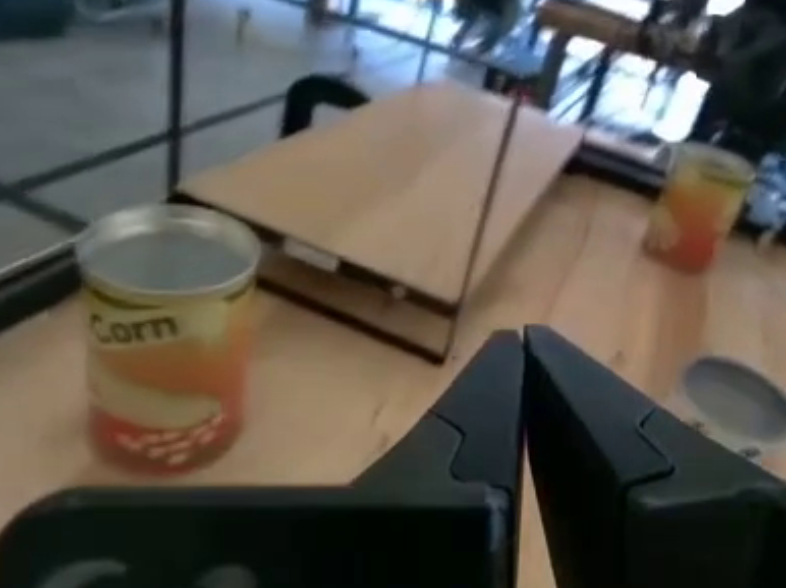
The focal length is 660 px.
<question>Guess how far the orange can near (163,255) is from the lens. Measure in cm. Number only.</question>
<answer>27</answer>
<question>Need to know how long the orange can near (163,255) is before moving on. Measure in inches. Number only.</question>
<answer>4</answer>
